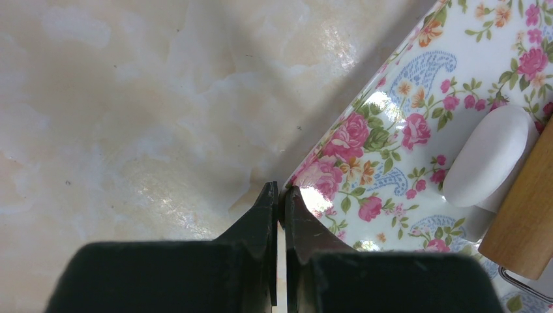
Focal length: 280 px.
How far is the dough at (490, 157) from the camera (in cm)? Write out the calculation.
True size ≈ 6.0 cm
Edge pixels: (464, 206), (519, 107)
Apparent size = √((519 - 464)² + (206 - 107)²) = 113 px
Depth = focal length × true size / apparent size = 280 × 6.0 / 113 = 14.9 cm
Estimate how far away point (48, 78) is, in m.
0.122
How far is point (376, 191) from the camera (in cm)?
16.3
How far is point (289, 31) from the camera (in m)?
0.134
